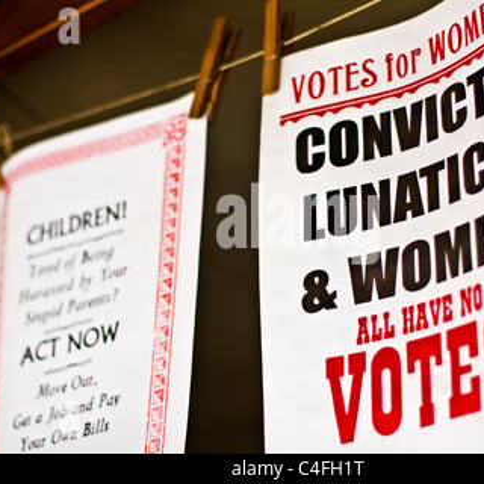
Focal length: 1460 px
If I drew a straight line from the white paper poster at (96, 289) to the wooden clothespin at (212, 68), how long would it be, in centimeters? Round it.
19 centimeters.
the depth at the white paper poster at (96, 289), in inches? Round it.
42 inches.
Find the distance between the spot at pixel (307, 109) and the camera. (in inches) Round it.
40 inches.
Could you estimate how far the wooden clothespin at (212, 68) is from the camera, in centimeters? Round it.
111 centimeters.
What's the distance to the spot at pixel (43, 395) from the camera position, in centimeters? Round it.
107 centimeters.
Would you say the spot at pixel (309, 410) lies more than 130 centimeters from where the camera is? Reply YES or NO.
NO.
